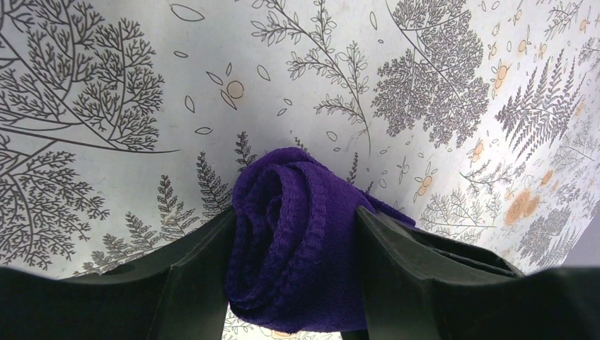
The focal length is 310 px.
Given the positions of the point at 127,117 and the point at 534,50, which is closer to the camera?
the point at 127,117

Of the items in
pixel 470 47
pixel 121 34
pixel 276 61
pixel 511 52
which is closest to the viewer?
pixel 121 34

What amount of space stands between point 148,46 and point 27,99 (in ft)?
0.130

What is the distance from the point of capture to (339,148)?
0.168 m

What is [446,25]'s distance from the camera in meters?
0.174

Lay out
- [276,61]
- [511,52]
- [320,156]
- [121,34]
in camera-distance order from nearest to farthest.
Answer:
1. [121,34]
2. [276,61]
3. [320,156]
4. [511,52]

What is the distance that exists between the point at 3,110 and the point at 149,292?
3.17 inches

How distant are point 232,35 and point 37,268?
11.6 cm

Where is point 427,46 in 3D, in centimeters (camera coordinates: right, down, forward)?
(7.2, -7.2, 17.2)

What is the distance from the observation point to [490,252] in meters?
0.178

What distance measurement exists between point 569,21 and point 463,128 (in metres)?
0.130

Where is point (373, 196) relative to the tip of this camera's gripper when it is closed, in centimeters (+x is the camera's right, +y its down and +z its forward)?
(5.0, -0.4, 5.2)

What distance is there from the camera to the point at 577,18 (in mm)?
245

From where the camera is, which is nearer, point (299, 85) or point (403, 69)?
point (299, 85)

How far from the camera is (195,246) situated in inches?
3.66

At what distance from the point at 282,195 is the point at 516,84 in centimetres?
22.5

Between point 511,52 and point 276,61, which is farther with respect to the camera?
point 511,52

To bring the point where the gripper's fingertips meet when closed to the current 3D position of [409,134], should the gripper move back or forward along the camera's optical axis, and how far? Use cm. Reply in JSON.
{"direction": "forward", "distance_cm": 4.5}

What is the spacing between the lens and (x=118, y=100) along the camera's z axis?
106mm

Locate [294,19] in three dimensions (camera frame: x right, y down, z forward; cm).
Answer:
(-0.3, -6.4, 12.7)

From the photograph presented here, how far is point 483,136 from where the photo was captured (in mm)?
244

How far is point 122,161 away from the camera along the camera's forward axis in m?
0.115

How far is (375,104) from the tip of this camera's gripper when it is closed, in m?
0.075

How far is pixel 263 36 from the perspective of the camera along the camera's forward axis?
0.123m

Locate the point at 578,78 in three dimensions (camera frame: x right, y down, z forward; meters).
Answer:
(0.269, -0.091, 0.293)

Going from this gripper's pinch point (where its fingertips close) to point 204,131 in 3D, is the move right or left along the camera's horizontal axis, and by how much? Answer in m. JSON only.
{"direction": "left", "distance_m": 0.037}
